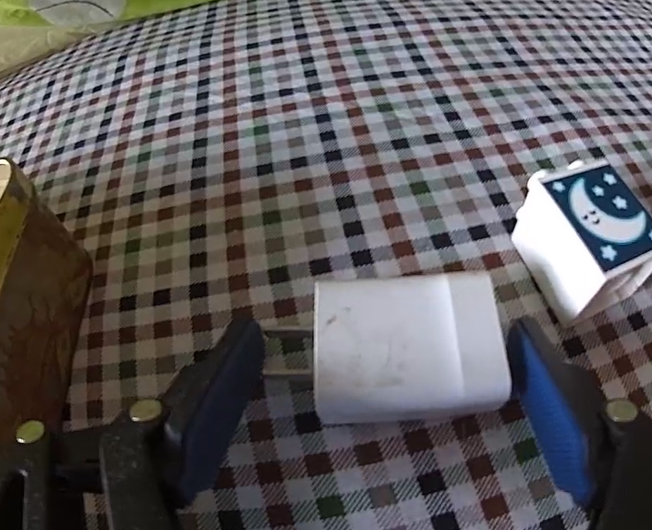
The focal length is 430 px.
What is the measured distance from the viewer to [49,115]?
20.6cm

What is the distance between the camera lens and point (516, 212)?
0.14m

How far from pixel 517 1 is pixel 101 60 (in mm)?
276

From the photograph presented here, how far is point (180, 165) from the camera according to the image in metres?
0.17

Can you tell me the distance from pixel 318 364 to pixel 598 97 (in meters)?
0.19

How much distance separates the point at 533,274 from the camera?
0.13 metres

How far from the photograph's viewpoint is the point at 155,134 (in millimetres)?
183

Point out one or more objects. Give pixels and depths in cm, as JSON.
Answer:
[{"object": "checked cloth", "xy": [397, 128], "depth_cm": 17.0}, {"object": "white charger", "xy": [409, 350], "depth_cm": 10.0}]

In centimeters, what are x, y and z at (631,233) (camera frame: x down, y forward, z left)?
(-0.7, 9.8, -8.5)

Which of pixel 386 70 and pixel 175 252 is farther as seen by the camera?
pixel 386 70

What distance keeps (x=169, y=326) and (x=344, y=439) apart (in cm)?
6.5

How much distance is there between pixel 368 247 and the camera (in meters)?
0.14

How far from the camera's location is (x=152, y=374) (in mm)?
124

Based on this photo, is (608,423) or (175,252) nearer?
(608,423)

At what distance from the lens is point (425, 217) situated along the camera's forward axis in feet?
0.48

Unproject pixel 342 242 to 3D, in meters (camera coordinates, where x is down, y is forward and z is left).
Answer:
(-0.007, 0.143, -0.006)

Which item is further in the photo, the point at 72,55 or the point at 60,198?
the point at 72,55

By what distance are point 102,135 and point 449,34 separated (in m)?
0.19
